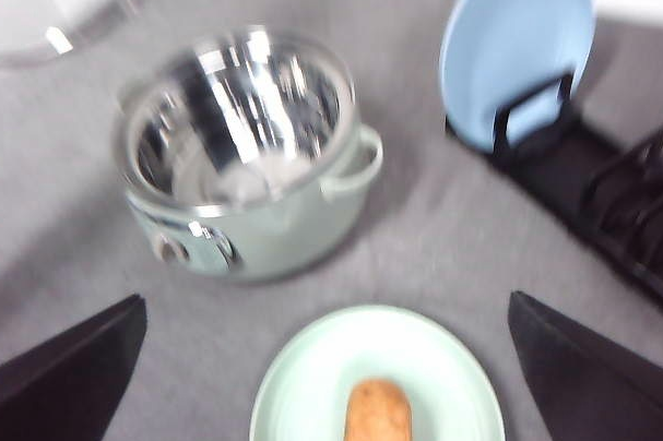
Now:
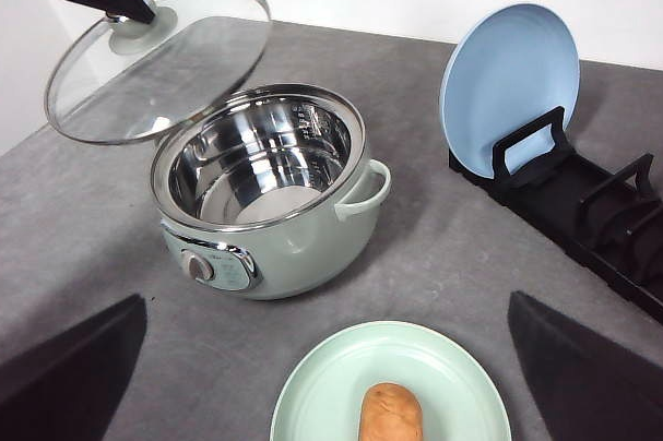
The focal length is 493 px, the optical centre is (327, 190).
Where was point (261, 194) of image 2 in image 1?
[241, 164]
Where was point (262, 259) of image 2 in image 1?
[241, 242]
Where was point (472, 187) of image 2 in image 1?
[470, 154]
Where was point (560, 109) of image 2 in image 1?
[572, 72]
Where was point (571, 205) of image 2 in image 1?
[576, 179]
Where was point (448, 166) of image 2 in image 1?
[444, 131]
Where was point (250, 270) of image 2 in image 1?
[228, 253]
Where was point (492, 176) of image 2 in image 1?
[491, 148]
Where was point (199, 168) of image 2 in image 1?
[169, 134]
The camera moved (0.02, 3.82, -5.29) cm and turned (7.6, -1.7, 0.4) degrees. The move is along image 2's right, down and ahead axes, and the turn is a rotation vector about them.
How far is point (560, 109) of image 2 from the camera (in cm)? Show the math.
Match in image 1: (572, 72)
Lens distortion: small
Without the rotation = (572, 72) rotated by (-7.6, 1.7, -0.4) degrees = (584, 136)
Shift in y = 136 - 109 = 27 px
Pixels from centre = 136 - 190 = -54 px
Depth = (focal length * move down - pixels from centre * move ahead) / shift = (493 * 3.82 - (-54) * (-5.29)) / 27 = (1883.26 - 285.66) / 27 = 1597.6 / 27 = 59.2 cm
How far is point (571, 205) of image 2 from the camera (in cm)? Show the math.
Match in image 1: (576, 179)
Lens distortion: small
Without the rotation = (576, 179) rotated by (-7.6, 1.7, -0.4) degrees = (596, 243)
Shift in y = 243 - 205 = 38 px
Pixels from centre = 243 - 190 = 53 px
Depth = (focal length * move down - pixels from centre * move ahead) / shift = (493 * 3.82 - 53 * (-5.29)) / 38 = (1883.26 - (-280.37)) / 38 = 2163.63 / 38 = 56.9 cm
